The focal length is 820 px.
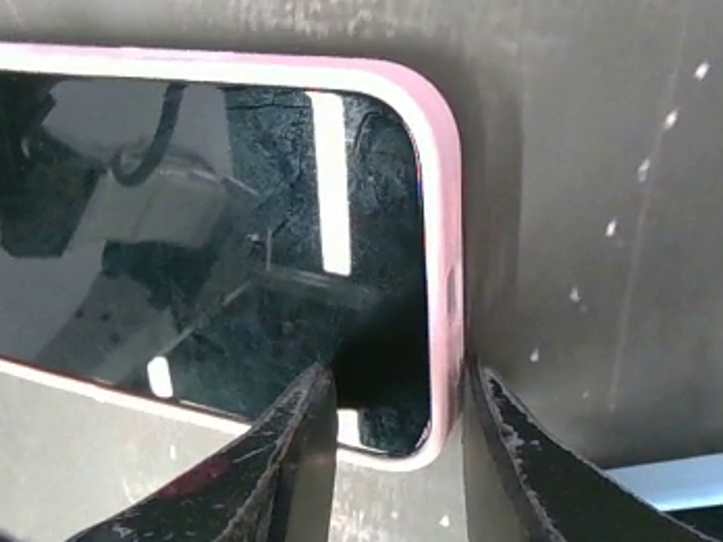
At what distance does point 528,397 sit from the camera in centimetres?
14.7

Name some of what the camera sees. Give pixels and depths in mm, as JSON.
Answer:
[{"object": "pink case", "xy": [447, 244], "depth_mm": 133}, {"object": "screen", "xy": [150, 233], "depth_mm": 162}]

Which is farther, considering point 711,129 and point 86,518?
point 86,518

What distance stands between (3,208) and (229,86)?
2.74 inches

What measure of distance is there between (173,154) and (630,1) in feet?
0.28

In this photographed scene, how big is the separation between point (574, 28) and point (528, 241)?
36 millimetres

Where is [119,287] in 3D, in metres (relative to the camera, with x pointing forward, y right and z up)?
(0.173, -0.050, -0.003)

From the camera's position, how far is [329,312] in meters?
0.15

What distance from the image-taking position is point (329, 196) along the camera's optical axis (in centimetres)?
13.9

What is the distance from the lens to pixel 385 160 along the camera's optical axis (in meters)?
0.13

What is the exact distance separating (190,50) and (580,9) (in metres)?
0.07

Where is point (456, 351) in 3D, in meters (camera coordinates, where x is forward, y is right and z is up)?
(0.144, 0.017, -0.014)

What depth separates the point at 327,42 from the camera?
0.14m

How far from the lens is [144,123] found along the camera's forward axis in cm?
15.2

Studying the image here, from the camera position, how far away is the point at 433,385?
0.14 m

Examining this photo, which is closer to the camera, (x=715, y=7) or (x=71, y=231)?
(x=715, y=7)

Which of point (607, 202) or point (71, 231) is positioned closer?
point (607, 202)

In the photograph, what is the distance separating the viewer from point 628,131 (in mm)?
121
